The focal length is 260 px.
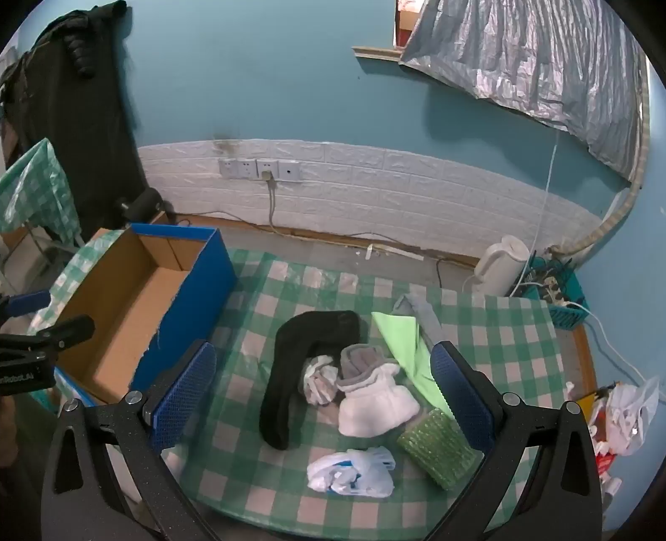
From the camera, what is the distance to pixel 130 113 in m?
0.73

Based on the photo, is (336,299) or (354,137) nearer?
(336,299)

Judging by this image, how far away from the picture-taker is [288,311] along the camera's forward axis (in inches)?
15.61

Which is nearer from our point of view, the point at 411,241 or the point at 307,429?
the point at 307,429

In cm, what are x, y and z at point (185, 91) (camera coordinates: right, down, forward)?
(-53.4, -66.0, 66.9)

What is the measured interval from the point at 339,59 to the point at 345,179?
1.367 ft

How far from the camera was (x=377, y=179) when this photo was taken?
83.7cm

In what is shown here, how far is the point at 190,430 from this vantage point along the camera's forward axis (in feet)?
0.82

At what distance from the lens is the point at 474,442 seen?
0.06m

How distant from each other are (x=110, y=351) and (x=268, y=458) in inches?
12.99

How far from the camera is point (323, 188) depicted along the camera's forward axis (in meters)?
0.91

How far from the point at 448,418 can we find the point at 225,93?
1033mm

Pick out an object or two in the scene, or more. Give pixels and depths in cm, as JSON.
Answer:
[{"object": "light green cloth", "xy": [405, 346], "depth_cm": 35.9}, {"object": "crumpled plastic bag", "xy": [354, 470], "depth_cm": 21.9}, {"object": "green sponge-like roll", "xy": [436, 449], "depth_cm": 25.5}, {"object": "black sock", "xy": [292, 376], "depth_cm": 28.7}]

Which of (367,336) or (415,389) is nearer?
(415,389)

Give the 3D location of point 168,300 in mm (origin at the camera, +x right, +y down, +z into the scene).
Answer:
(-299, 55, 404)

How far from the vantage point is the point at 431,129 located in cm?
66.1

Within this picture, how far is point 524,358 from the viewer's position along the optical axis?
344mm

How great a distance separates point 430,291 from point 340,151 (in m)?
0.58
